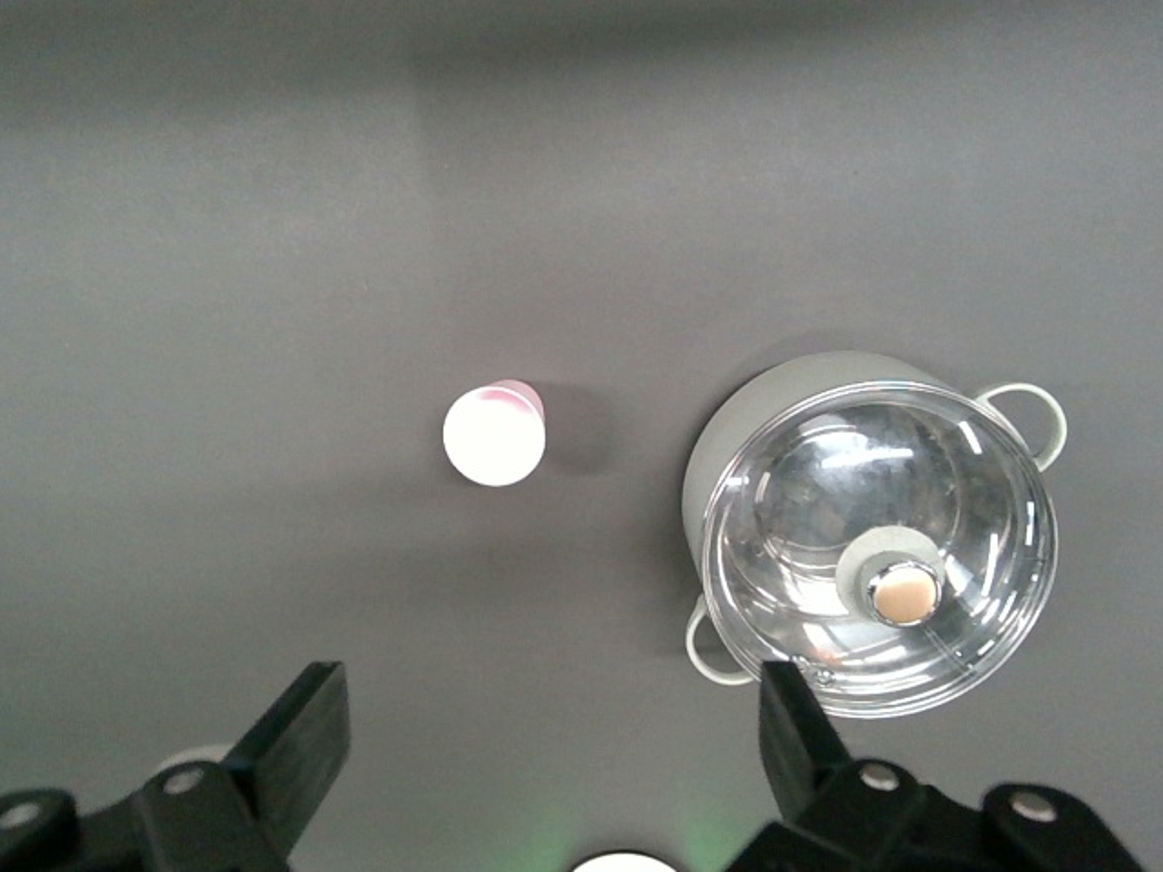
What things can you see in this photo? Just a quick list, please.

Lidded pot, small pink-and-white cylinder, black gripper fingers, grey surface

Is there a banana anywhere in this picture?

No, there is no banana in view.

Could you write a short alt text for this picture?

A robot gripper hovers over a grey surface holding a pot with a clear lid and a small pink-and-white cylinder.

I'm curious how wide the pink cup located at (491, 431) is.

Best guess: 0.078 metres.

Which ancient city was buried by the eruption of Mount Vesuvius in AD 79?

Pompeii was buried by that eruption, along with nearby towns such as Herculaneum.

